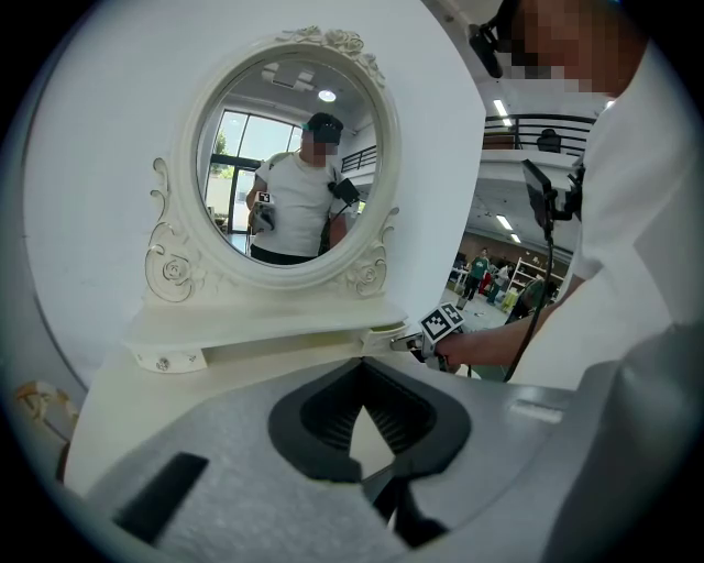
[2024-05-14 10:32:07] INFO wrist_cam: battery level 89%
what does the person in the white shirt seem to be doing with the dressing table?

opening or closing a small drawer

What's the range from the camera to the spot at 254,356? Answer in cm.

34.5 centimeters

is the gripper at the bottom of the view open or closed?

looks slightly open

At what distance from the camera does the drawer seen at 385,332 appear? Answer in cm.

47.9 centimeters

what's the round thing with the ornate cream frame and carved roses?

a vanity mirror

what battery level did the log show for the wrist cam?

89%

